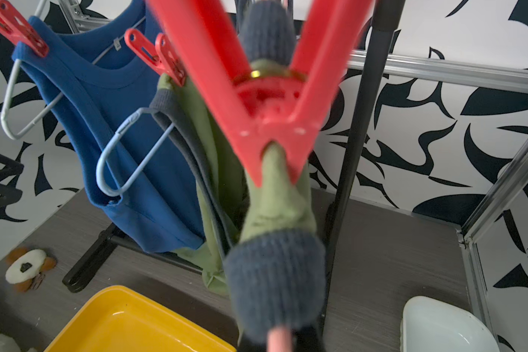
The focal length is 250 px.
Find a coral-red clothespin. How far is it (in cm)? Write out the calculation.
Location: (3, 17)
Edge pixels: (2, 34), (19, 13)
Size in the image = sqrt((19 - 2)^2 + (34 - 13)^2) = 27 px
Actual size ≈ 2.4 cm
Distance = focal length * actual size / size in the image = 250 * 2.4 / 27 = 22.2 cm
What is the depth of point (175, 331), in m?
0.506
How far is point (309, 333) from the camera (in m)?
0.064
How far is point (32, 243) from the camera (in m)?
0.663
